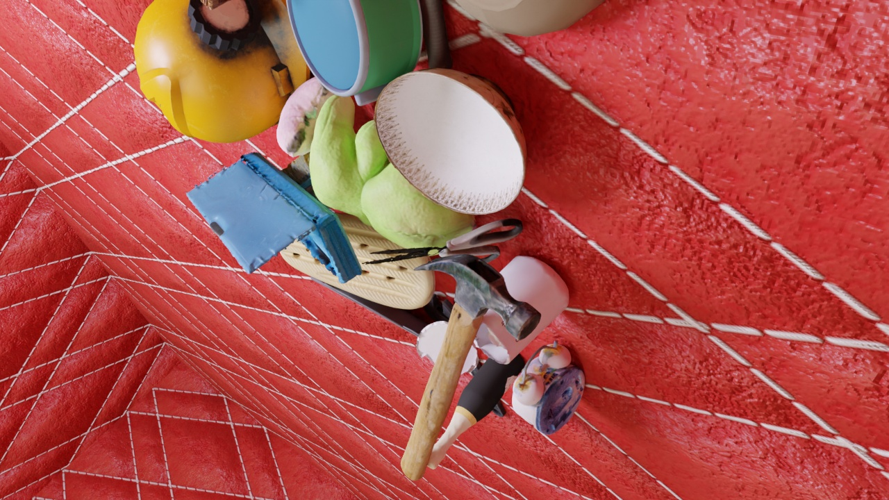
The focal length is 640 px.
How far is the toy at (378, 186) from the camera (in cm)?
65.9
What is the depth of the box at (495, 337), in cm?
68.7
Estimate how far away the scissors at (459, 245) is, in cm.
63.6
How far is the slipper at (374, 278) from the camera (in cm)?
83.4
